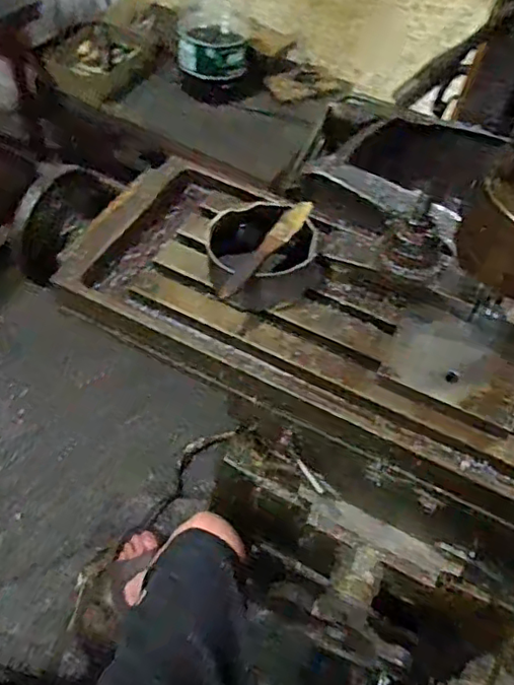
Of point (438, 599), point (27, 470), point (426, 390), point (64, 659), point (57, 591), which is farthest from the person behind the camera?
point (27, 470)

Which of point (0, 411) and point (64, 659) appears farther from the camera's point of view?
point (0, 411)

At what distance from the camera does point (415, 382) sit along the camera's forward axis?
55.2cm

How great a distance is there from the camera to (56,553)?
1294 millimetres

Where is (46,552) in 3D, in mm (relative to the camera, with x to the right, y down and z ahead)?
(-453, 450, 1295)

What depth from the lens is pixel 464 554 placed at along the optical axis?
2.110 ft

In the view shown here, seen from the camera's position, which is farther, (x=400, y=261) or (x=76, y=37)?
(x=76, y=37)

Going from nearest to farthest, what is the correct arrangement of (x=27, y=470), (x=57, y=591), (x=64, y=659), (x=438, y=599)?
1. (x=438, y=599)
2. (x=64, y=659)
3. (x=57, y=591)
4. (x=27, y=470)

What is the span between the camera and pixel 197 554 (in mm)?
669

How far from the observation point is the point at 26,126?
1815 millimetres

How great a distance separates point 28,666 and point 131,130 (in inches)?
51.67

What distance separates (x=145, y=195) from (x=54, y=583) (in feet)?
3.06

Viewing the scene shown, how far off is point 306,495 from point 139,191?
15.92 inches

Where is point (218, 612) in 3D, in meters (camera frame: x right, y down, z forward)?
(-0.042, 0.294, 0.660)

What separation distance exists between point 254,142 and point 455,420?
1275mm

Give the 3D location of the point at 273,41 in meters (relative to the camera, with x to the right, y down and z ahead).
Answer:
(0.044, -0.812, 1.574)

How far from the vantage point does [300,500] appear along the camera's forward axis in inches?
27.20

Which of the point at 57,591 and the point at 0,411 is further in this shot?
the point at 0,411

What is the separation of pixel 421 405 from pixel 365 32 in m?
1.42

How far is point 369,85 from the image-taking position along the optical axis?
1.69 m

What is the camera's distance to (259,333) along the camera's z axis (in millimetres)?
593

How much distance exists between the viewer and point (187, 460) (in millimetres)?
1427

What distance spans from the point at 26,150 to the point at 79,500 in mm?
1143
